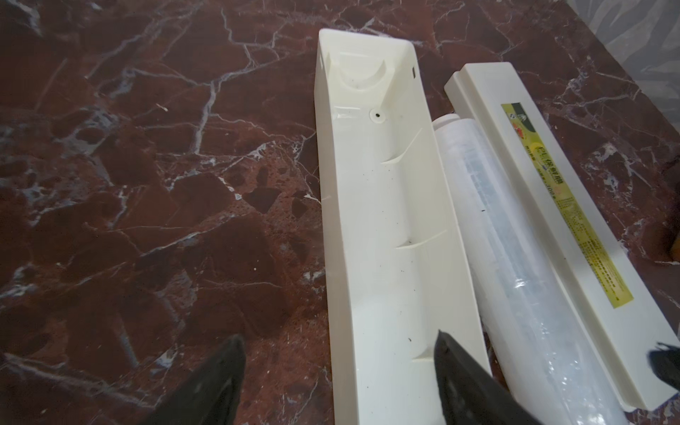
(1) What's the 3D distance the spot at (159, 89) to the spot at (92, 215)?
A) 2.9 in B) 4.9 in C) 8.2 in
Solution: B)
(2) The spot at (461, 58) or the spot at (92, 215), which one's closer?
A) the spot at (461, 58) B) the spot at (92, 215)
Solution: B)
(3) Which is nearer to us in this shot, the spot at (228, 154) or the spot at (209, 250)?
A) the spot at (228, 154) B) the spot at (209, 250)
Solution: B)
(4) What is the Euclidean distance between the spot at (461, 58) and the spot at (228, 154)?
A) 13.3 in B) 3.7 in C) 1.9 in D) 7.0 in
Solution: A)
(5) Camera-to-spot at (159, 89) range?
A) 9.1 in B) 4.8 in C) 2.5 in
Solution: A)
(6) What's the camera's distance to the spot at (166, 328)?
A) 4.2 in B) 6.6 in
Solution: B)
